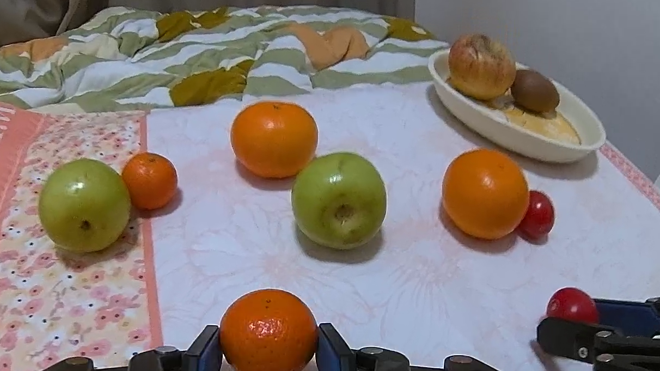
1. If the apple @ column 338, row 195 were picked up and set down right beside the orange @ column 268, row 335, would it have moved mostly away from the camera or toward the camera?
toward the camera
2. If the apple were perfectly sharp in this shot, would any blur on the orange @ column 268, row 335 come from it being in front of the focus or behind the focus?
in front of the focus
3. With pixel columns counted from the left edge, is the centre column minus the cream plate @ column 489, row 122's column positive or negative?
negative
